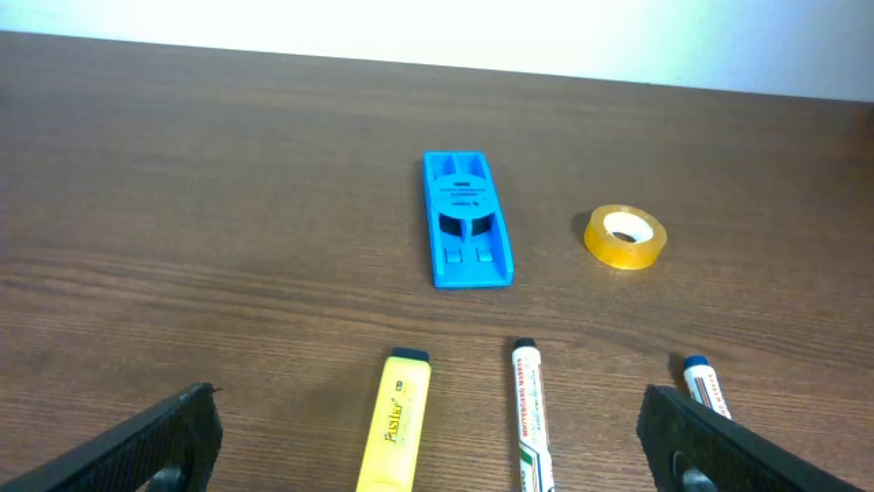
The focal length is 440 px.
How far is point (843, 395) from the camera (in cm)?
26.1
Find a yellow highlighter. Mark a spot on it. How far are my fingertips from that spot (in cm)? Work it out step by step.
Where the fingertips would meet: pixel (432, 407), depth ≈ 9.5 cm
Yellow highlighter: pixel (396, 424), depth ≈ 22.2 cm
Forward = object depth - fingertip depth = 22.2 - 9.5 = 12.7 cm
Right of the fingertips ≈ -1.8 cm
Down from the fingertips ≈ 5.5 cm
Straight-line distance = √(forward² + right² + down²) = √(12.7² + (-1.8)² + 5.5²) = 14.0 cm
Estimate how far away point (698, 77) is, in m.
0.578
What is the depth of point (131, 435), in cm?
6.9
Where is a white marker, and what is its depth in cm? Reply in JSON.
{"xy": [529, 410], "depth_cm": 23.1}
